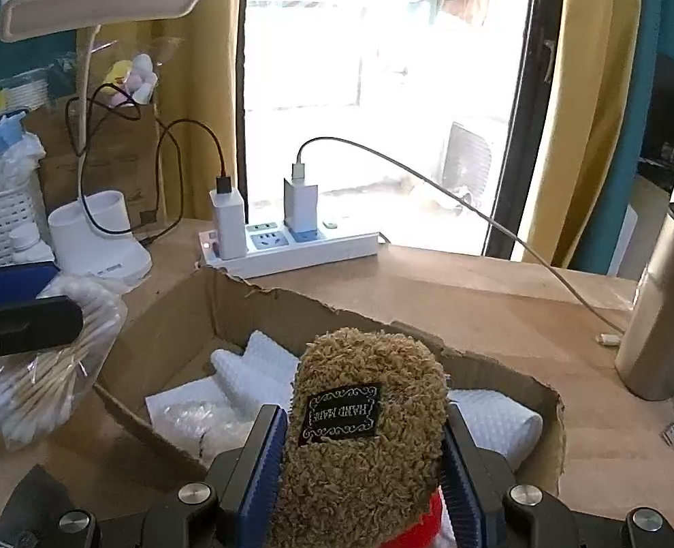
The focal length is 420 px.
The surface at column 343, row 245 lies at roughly 44.5 cm from the camera.
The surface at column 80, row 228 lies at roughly 38.0 cm from the camera.
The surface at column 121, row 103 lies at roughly 38.2 cm from the camera.
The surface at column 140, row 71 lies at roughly 42.5 cm from the camera.
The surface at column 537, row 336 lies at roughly 35.3 cm from the camera.
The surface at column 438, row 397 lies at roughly 10.3 cm from the camera.
